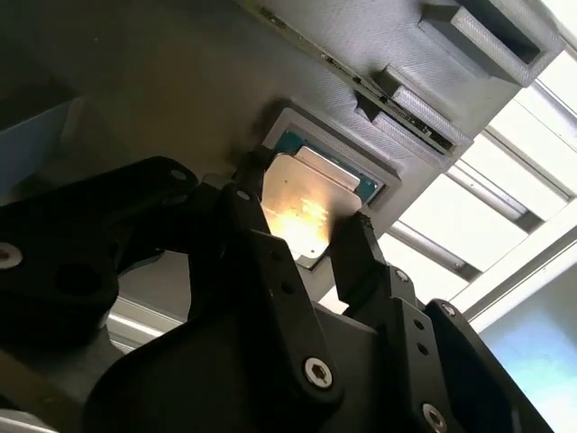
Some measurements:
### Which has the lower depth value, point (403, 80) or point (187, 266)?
Comparing point (403, 80) and point (187, 266), the smaller distance from the camera belongs to point (403, 80).

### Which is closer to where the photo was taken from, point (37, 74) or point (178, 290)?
Checking point (37, 74) against point (178, 290), the one with less depth is point (37, 74).

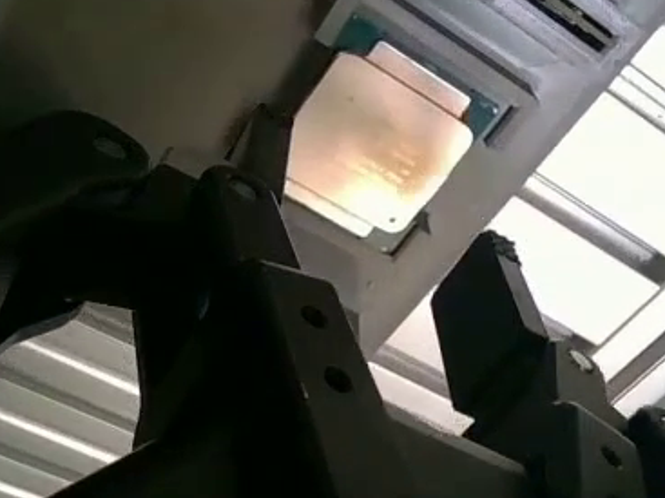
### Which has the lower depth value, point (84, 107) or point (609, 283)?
Comparing point (84, 107) and point (609, 283), the smaller distance from the camera belongs to point (84, 107).

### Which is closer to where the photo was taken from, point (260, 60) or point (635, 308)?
Checking point (260, 60) against point (635, 308), the one with less depth is point (260, 60).

